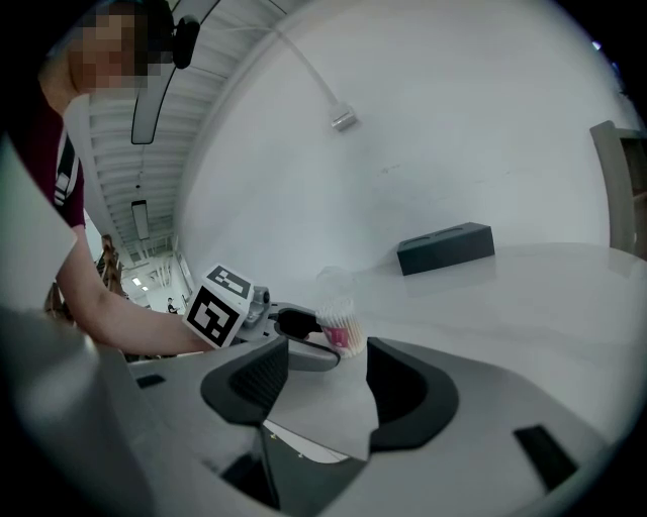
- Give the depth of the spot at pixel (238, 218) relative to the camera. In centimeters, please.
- 92.2 cm
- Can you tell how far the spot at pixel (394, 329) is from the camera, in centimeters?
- 20.6 cm
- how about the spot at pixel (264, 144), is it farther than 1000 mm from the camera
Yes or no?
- no
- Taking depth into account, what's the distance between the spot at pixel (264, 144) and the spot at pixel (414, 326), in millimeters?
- 957 mm
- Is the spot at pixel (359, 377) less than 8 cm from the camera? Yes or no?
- no
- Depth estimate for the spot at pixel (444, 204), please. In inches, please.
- 15.3 in
